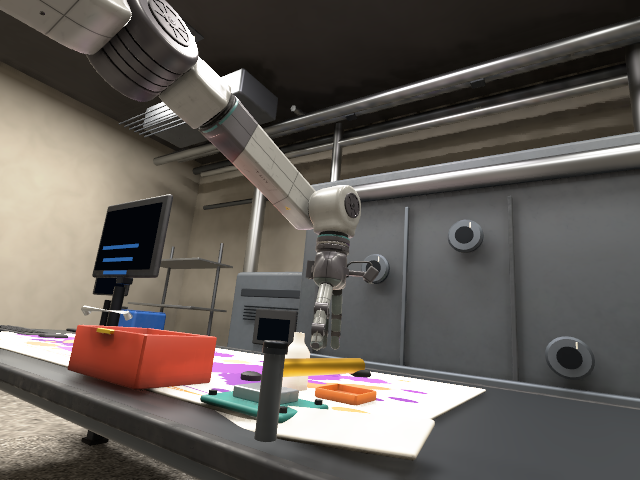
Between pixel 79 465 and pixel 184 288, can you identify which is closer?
pixel 79 465

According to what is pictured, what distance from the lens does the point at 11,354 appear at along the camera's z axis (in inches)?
46.05

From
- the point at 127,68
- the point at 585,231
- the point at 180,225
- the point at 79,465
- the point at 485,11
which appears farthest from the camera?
the point at 180,225

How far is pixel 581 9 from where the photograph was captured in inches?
117.55

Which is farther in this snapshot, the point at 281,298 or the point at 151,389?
the point at 281,298

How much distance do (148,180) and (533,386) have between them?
18.606ft

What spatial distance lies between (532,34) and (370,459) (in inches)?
154.67

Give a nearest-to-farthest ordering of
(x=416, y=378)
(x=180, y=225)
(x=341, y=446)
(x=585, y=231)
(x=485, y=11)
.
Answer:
(x=341, y=446) → (x=416, y=378) → (x=585, y=231) → (x=485, y=11) → (x=180, y=225)

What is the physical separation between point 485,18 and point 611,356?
2.80 m

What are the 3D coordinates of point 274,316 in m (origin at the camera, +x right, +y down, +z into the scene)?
(-0.411, 0.691, 3.332)

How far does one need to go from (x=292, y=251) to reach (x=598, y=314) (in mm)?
3656

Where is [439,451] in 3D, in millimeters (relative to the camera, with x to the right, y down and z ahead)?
(183, 324, 564)

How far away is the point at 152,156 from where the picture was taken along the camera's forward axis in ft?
19.22

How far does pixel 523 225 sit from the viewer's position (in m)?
2.20

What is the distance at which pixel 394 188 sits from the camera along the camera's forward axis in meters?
2.63

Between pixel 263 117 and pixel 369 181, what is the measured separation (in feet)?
5.25

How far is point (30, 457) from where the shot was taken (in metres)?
2.24

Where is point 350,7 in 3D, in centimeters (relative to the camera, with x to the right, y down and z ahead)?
(26.1, -199.3, 315.9)

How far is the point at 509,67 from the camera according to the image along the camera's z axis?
9.347 feet

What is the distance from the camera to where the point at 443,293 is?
235.5 centimetres

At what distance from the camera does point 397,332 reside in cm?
245.4

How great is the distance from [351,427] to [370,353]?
2.06 metres

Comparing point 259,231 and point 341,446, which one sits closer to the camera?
point 341,446
